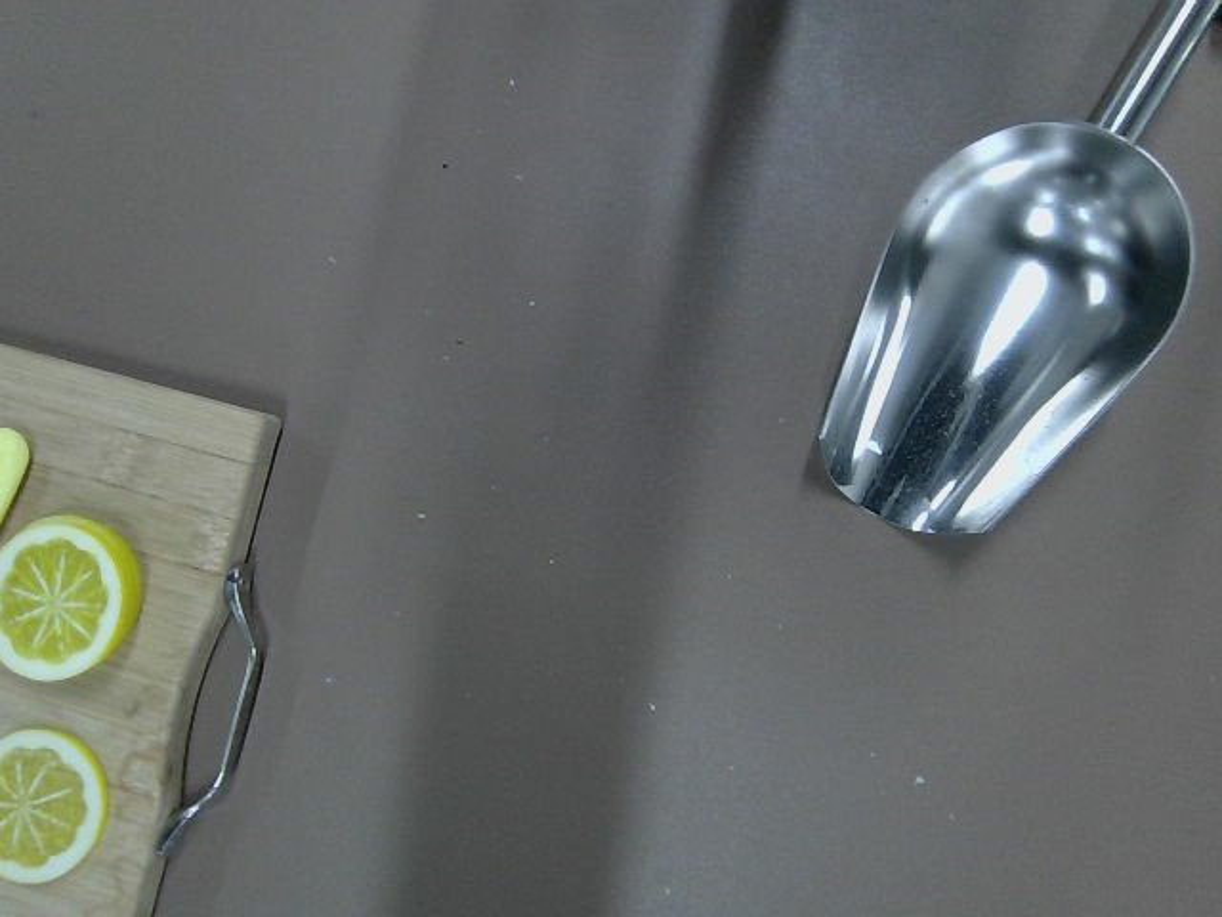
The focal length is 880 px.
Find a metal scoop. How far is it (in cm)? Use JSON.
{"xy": [1028, 287], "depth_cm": 30.3}
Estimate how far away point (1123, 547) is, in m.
0.33
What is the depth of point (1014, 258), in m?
0.30
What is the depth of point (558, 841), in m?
0.34
